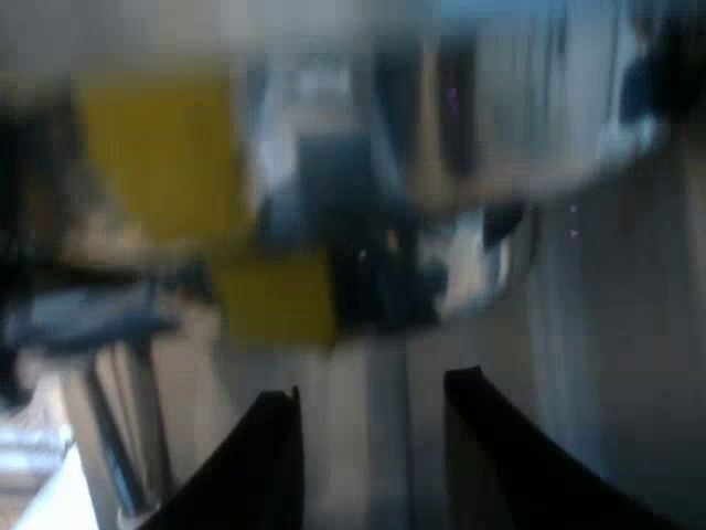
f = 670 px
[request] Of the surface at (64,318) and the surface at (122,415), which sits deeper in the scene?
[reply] surface at (122,415)
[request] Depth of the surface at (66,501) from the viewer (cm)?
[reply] 26.5
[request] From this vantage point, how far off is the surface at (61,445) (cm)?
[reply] 28.7
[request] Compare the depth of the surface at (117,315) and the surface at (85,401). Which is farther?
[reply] surface at (85,401)
